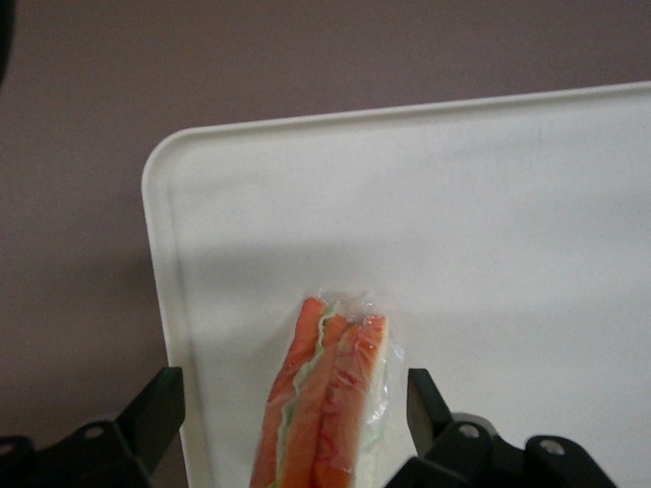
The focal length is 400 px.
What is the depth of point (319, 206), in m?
0.23
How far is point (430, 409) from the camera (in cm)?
11.7
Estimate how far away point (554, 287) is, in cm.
23.8
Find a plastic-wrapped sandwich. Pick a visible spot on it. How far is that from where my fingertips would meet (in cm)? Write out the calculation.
Where the fingertips would meet: at (299, 375), depth ~ 16.3 cm
Plastic-wrapped sandwich: at (327, 390), depth ~ 18.5 cm
Ahead = object depth - fingertip depth = 18.5 - 16.3 = 2.2 cm
Right of the fingertips ~ 1.2 cm
Down from the fingertips ~ 1.4 cm
Distance = sqrt(ahead**2 + right**2 + down**2) = sqrt(2.2**2 + 1.2**2 + 1.4**2) = 2.9 cm
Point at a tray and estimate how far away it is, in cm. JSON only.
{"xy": [491, 219], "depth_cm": 23.4}
